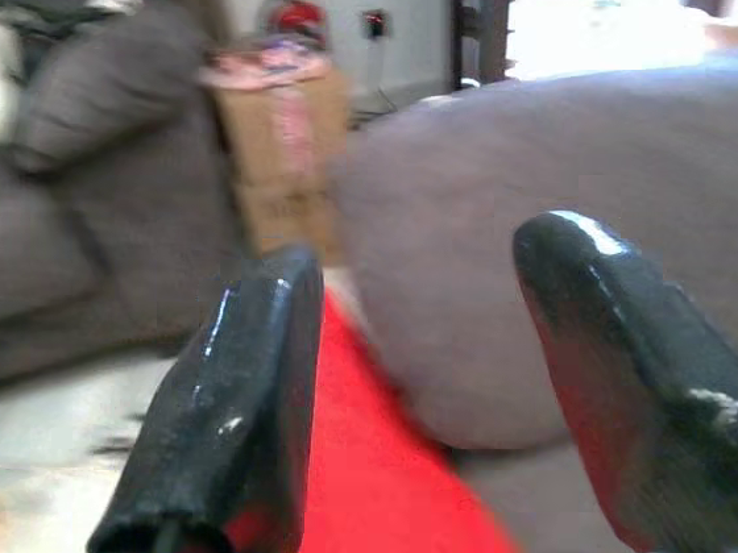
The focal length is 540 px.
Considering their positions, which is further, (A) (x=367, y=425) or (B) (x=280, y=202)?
(B) (x=280, y=202)

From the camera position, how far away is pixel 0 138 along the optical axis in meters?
0.855

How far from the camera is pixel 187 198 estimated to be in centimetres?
84.2

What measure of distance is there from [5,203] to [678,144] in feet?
2.840

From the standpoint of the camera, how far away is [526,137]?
0.362 m

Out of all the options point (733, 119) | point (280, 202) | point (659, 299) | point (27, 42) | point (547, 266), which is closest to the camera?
point (659, 299)

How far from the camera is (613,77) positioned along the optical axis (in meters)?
0.430

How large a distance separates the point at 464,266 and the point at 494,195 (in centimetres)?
5.3

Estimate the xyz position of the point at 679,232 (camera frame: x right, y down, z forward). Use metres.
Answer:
(0.196, -0.028, 0.335)

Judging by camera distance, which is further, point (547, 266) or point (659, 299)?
point (547, 266)

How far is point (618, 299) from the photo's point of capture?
6.7 centimetres

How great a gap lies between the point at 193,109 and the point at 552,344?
0.826 m

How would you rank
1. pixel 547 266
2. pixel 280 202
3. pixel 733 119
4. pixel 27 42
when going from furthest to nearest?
1. pixel 280 202
2. pixel 27 42
3. pixel 733 119
4. pixel 547 266

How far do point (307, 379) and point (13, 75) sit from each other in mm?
984

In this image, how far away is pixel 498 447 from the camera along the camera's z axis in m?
0.328

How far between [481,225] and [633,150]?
4.93 inches

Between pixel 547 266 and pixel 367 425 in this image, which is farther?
pixel 367 425

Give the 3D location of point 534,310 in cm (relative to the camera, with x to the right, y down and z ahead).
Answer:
(3.0, 0.6, 9.6)

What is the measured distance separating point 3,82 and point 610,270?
1014 mm

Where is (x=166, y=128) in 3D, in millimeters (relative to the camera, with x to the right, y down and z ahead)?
(-304, -222, 793)

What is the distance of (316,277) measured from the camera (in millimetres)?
91

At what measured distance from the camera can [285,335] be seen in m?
0.065

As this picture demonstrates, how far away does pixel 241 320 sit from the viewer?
0.067m
